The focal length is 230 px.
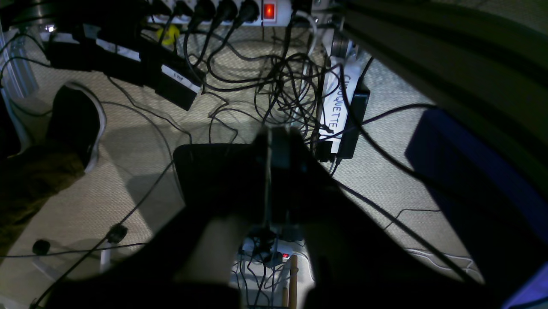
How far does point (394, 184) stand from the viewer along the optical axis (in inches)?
35.39

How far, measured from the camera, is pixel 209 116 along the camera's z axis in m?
0.754

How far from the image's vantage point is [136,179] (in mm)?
915

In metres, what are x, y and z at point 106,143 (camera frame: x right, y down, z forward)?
(-0.621, -0.049, 0.833)

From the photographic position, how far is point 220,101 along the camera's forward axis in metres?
0.724

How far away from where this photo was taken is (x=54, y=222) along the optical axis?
1078 mm

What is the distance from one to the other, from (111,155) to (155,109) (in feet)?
0.930

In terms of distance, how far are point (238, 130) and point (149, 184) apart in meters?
0.459

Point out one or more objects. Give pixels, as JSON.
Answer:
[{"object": "power strip", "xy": [239, 10]}]

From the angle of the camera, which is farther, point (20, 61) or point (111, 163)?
point (111, 163)

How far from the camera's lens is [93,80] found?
71.2cm

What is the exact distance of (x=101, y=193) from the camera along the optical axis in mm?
965

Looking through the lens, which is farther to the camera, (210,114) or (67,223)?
(67,223)

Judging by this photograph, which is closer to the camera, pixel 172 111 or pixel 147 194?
pixel 172 111

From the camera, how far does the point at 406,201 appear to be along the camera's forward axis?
933mm

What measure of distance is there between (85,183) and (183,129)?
530 millimetres

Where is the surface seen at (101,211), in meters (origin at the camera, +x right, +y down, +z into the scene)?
(-0.786, 0.244, 1.025)

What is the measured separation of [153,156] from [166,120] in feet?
0.559
